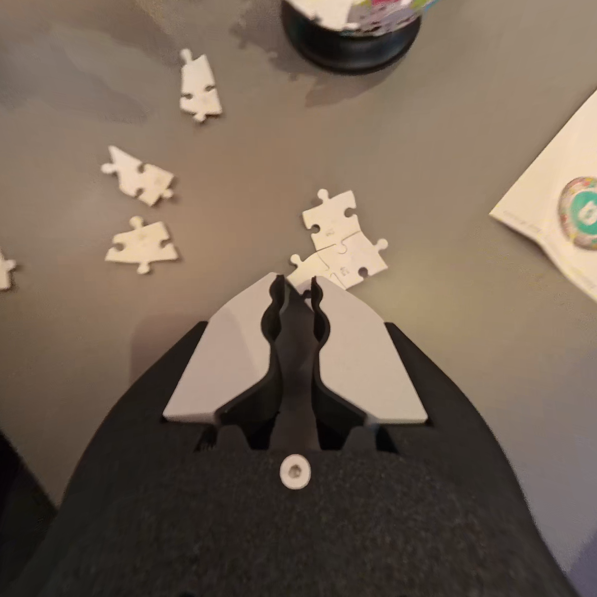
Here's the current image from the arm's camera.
From the viewpoint of this photo, the surface at [402, 50] is 6.3 inches away.
From the lens, the dark stand at [352, 55] is about 6.1 inches away.
In the real scene, the surface at [300, 434] and the dark stand at [352, 55] are separated by 9.0 inches, point to point.
The z-distance from the camera to the surface at [24, 361] is 5.7 inches.
Measured from the camera, the surface at [483, 425] is 2.4 inches away.
In this image, the depth of the surface at [324, 418] is roughly 2.9 inches.
A string stretched from the surface at [24, 361] to the surface at [402, 50] would measure 11.7 inches.
The real-world distance between the surface at [459, 50] and the surface at [483, 425] is approximately 8.9 inches.
